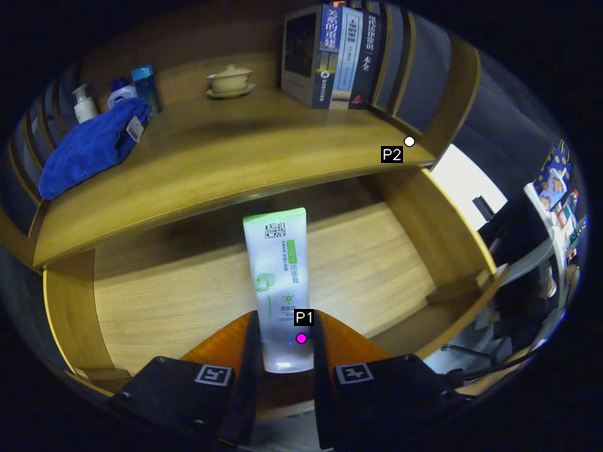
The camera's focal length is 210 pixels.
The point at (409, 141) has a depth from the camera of 9.9 in.
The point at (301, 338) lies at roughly 4.6 in from the camera.
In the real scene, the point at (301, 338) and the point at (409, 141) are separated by 12.3 in, point to point.
